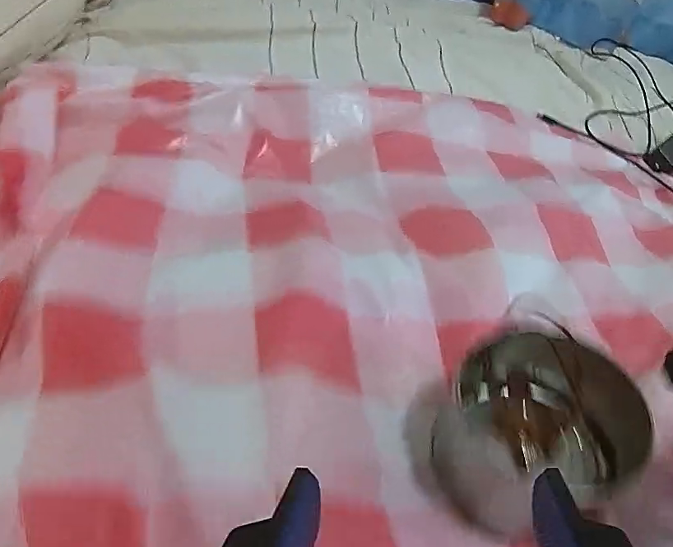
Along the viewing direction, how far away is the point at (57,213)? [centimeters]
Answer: About 28.7 centimeters
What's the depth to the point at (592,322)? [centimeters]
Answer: About 30.0 centimeters
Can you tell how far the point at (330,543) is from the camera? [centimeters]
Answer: About 16.7 centimeters
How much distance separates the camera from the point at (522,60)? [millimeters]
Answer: About 673 millimeters
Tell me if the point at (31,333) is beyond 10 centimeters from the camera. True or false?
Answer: True
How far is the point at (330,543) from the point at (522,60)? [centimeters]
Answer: About 71.1 centimeters
